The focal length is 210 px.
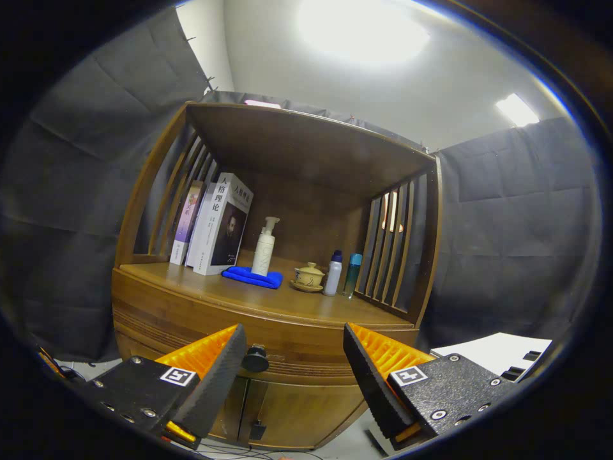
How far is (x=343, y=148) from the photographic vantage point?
0.435 metres

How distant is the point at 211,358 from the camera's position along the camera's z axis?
8.8 cm

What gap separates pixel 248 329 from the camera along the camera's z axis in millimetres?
257

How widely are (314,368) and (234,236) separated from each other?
0.407 m

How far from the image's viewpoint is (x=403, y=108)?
4.444 feet

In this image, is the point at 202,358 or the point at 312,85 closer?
the point at 202,358

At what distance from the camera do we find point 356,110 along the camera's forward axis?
1.460 m

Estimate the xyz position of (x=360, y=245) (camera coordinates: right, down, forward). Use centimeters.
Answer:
(18.1, 5.6, 68.4)

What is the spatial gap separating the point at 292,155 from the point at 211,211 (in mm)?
260

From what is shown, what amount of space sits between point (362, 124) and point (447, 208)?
822mm

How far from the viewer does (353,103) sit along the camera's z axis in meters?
1.427

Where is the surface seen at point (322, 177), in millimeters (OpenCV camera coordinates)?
(50, -184, 617)

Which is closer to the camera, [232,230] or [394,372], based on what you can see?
[394,372]

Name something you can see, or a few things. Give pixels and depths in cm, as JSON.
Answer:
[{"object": "saucer", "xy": [308, 288], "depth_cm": 49.6}, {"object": "dark round knob", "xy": [255, 359], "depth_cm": 20.5}, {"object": "white pump bottle", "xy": [264, 248], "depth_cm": 52.4}, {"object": "blue cloth", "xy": [252, 276], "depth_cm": 46.1}]

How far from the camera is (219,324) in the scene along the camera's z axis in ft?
0.827

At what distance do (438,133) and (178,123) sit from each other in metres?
1.939

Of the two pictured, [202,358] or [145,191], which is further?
[145,191]

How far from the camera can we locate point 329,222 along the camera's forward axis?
67.7cm
